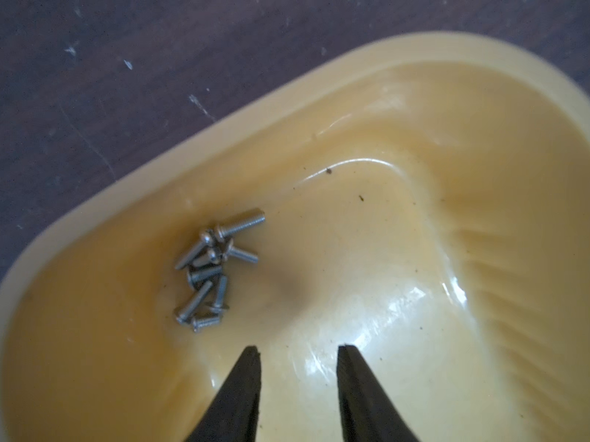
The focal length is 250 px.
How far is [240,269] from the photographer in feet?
0.40

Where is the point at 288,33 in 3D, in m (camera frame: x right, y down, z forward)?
(-0.003, -0.080, 0.113)

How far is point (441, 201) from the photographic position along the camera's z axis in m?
0.12

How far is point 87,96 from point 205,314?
4.39 inches

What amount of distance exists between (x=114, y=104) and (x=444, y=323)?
19.0 cm

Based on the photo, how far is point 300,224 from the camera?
0.12 m

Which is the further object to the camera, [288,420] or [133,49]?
[288,420]

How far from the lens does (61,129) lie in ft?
0.38

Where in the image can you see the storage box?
(476, 114)

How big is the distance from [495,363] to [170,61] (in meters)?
0.21

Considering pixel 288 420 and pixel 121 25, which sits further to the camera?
pixel 288 420

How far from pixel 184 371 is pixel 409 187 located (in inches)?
5.55

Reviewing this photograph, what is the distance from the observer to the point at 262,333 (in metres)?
0.13

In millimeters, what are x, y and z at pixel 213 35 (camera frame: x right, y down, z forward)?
(-37, -80, 113)

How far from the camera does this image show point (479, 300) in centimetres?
12.4

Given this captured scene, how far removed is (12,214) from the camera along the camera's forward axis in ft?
0.40

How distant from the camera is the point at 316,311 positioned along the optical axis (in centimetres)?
12.6
